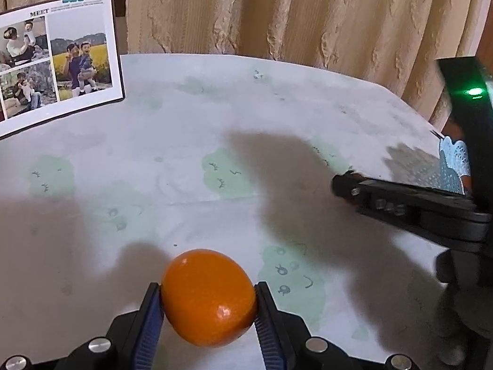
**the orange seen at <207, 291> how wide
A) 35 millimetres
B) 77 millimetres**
A

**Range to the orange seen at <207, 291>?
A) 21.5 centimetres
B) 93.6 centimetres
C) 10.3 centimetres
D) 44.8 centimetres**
C

